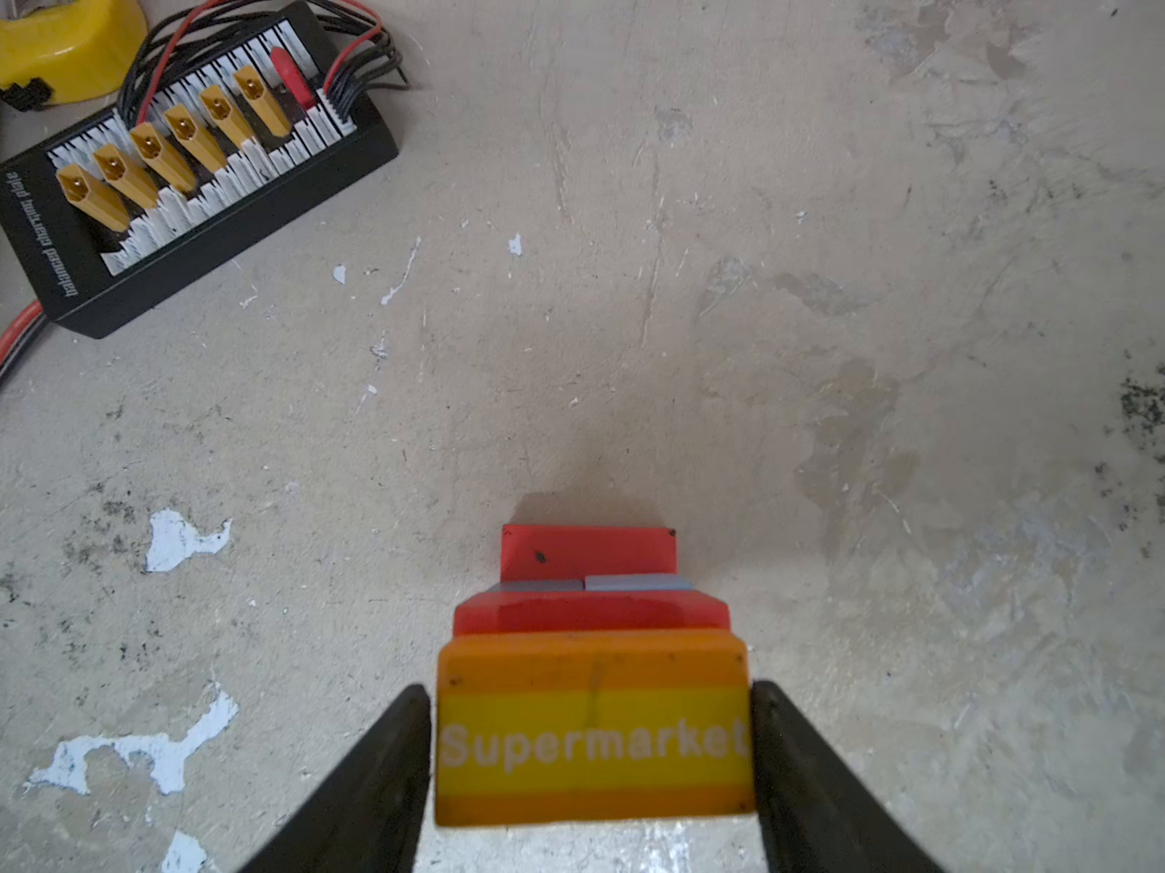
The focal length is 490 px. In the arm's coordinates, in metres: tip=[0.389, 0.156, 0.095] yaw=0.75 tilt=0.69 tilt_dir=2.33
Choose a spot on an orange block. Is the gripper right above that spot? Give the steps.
Orange block: pixel (593, 657)
Spot straight below the gripper: (581, 712)
Offset right in the picture ≈ 0.002 m
Offset up in the picture ≈ 0.012 m
Picture right, in the arm's axes = (cos(yaw), sin(yaw)) = (cos(0.75), sin(0.75)) = (0.732, 0.682)
Picture up, in the arm's axes = (-sin(yaw), cos(yaw)) = (-0.682, 0.732)
Move = offset right × picture right + offset up × picture up = 0.002 × (0.732, 0.682) + 0.012 × (-0.682, 0.732) = (-0.007, 0.010) m
Target = tip + move = (0.389, 0.156) + (-0.007, 0.010) = (0.382, 0.166) m
Distance to move = √((-0.007)² + 0.010²) = 0.012 m
Lined up (within 0.02 m)? 0.012 < 0.02, so yes
